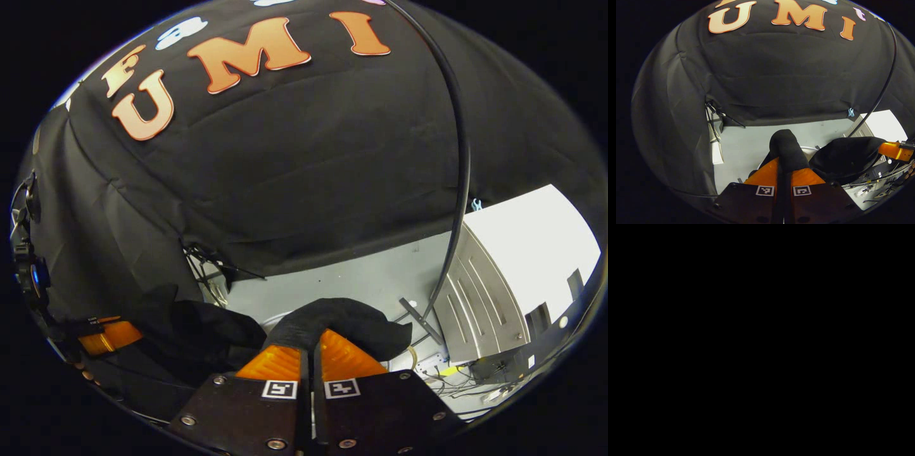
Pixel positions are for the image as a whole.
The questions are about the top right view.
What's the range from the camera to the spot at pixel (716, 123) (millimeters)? It's about 839 mm away.
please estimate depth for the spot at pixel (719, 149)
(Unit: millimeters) Its depth is about 727 mm.
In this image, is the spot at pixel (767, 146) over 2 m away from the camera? nope
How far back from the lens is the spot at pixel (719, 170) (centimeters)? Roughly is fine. Around 60 cm.
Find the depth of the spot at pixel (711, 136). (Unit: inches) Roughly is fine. I'd say 30 in.
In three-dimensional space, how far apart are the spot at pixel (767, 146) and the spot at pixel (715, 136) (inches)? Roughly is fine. The distance is about 17 in.
